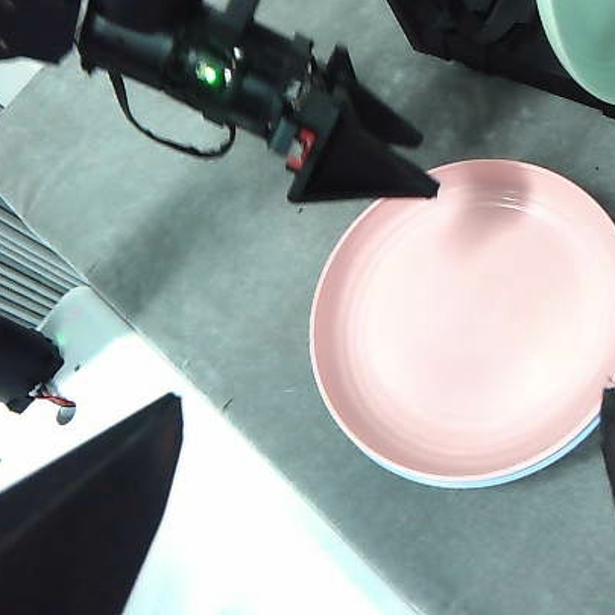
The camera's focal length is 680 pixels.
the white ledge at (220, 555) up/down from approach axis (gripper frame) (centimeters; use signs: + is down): 27
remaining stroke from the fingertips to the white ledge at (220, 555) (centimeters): 23
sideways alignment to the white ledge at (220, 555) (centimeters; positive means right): -11
